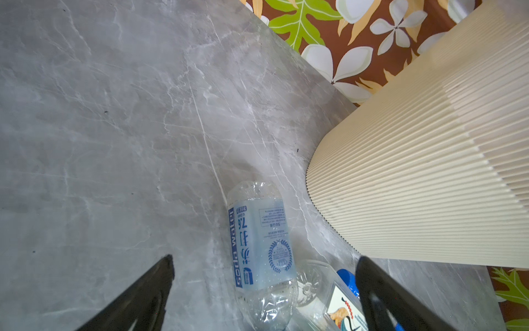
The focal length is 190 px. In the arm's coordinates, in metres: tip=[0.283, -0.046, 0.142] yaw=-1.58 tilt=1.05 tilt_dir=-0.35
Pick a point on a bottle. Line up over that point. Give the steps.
Bottle: pixel (261, 251)
Spot straight below the gripper: (198, 271)
Gap right in the picture ≈ 0.044 m
Gap up in the picture ≈ 0.015 m
Picture right, in the arm's axes = (cos(yaw), sin(yaw)) = (cos(-1.58), sin(-1.58)) = (-0.009, -1.000)
Picture up, in the arm's axes = (-sin(yaw), cos(yaw)) = (1.000, -0.009)
Move = gap right × picture right + gap up × picture up = 0.044 × (-0.009, -1.000) + 0.015 × (1.000, -0.009) = (0.015, -0.044) m
New position = tip + move = (0.283, -0.046) + (0.015, -0.044) = (0.298, -0.090) m
Length of the move = √(0.015² + (-0.044)²) = 0.046 m
Lined up before moving (within 0.02 m)? 0.046 ≥ 0.02, so no
